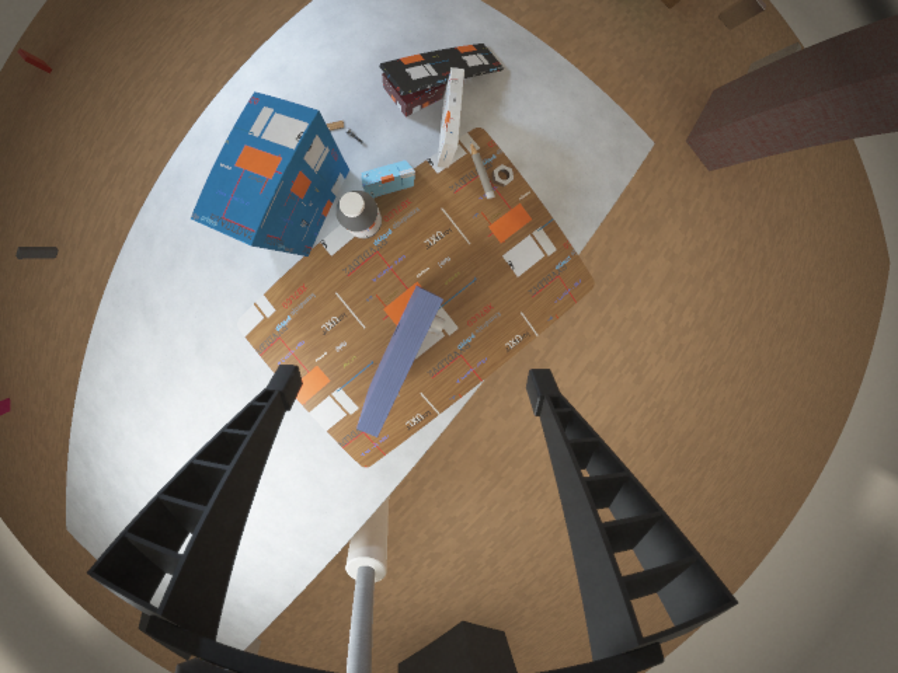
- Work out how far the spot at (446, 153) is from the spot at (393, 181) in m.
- 0.090 m
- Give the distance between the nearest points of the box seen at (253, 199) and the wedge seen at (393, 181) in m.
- 0.020 m
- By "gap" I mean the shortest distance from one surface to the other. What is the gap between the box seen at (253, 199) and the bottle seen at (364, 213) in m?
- 0.035 m
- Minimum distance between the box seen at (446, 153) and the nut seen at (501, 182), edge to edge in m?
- 0.073 m
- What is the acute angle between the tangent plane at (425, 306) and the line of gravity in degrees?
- 90 degrees
